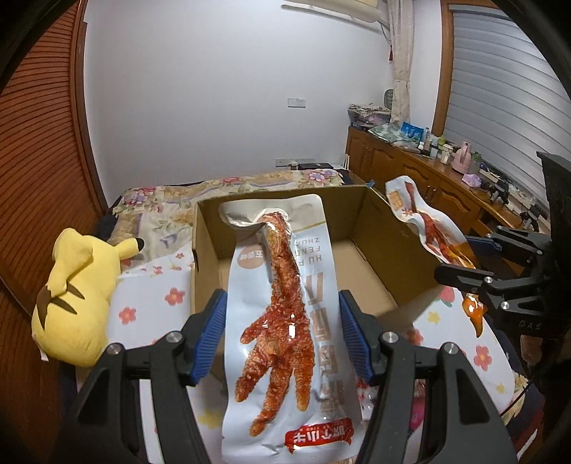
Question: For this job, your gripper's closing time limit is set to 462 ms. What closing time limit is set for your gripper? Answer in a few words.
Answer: 462 ms

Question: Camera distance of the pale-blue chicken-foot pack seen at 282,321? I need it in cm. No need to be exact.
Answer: 11 centimetres

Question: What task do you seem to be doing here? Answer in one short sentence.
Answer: I seem to be packing snack packets into a box.

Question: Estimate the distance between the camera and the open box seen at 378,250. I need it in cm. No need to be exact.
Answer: 36 centimetres

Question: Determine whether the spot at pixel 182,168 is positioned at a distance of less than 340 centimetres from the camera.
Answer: Yes

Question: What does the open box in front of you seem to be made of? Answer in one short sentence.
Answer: It seems to be made of cardboard.

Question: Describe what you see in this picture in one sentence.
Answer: Black grippers and packets printed with a brownish foot-like shape are around an open brown box on a flower-patterned tablecloth, with a yellow plush-looking object on the left and a window and a wooden cabinet in the background.

